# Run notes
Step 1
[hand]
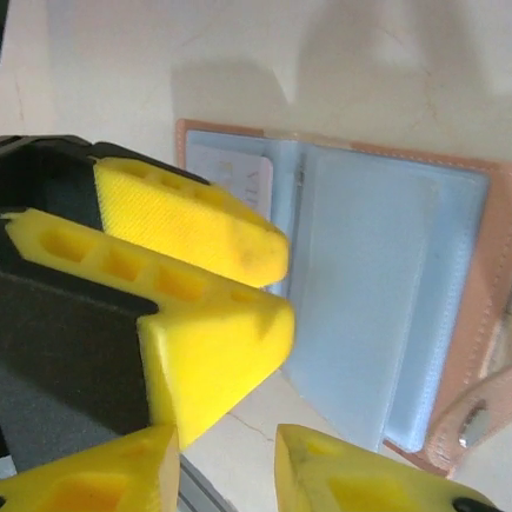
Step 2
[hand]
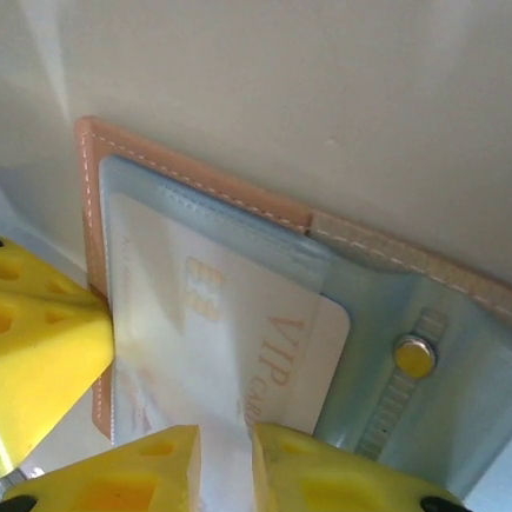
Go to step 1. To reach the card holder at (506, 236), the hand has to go right.
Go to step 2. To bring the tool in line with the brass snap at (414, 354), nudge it right.
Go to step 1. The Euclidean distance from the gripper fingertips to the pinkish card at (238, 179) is 12.9 cm.
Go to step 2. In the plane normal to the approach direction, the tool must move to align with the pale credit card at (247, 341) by 0.4 cm to the right and 2.4 cm up.
